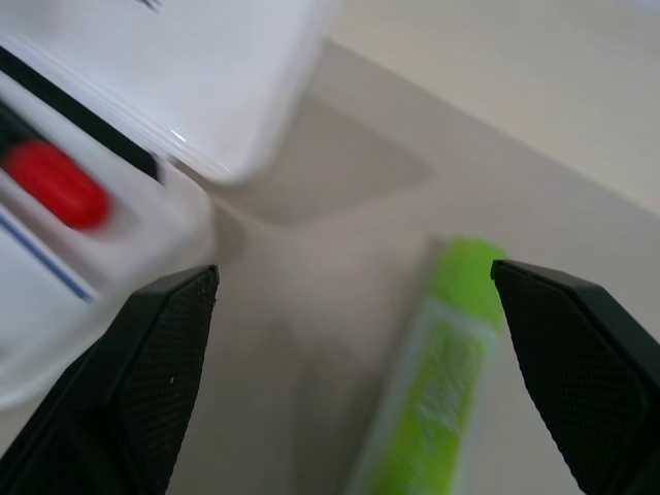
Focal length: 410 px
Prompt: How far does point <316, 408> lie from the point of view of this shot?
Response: about 11.8 cm

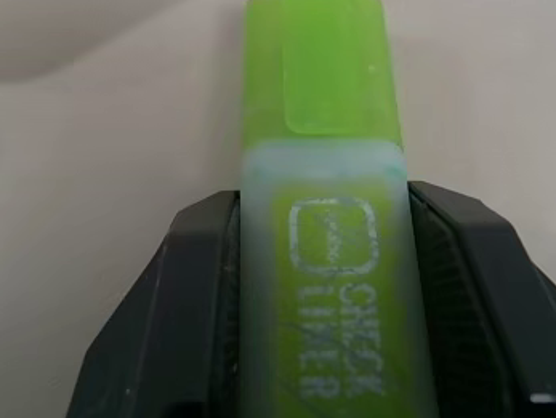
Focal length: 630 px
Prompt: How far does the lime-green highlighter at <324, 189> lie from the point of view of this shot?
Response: about 8.5 cm

